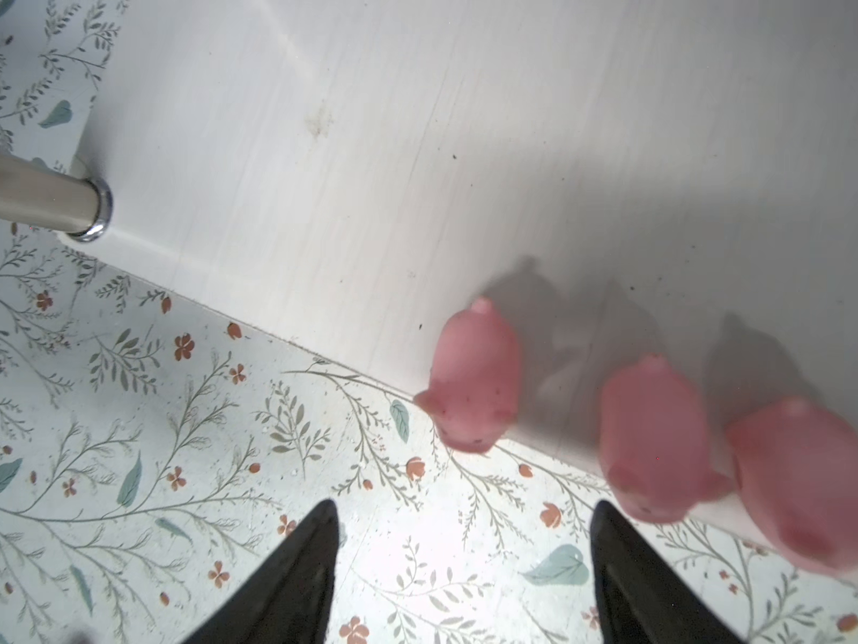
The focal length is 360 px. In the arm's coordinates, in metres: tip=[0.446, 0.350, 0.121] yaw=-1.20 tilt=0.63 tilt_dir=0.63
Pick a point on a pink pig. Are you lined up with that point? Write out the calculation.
Pink pig: pixel (471, 396)
Going straight down, the gripper lands at: (498, 438)
Error right in the picture ≈ 0.000 m
Error up in the picture ≈ 0.028 m
Picture right, in the arm's axes = (cos(yaw), sin(yaw)) = (cos(-1.20), sin(-1.20)) = (0.362, -0.932)
Picture up, in the arm's axes = (-sin(yaw), cos(yaw)) = (0.932, 0.362)
Move = error right * picture right + error up * picture up = 0.000 * (0.362, -0.932) + 0.028 * (0.932, 0.362) = (0.026, 0.010) m
Target = tip + move = (0.446, 0.350) + (0.026, 0.010) = (0.472, 0.360) m
Length of the move = sqrt(0.026^2 + 0.010^2) = 0.028 m
Lined up (within 0.02 m)? 0.028 >= 0.02, so no
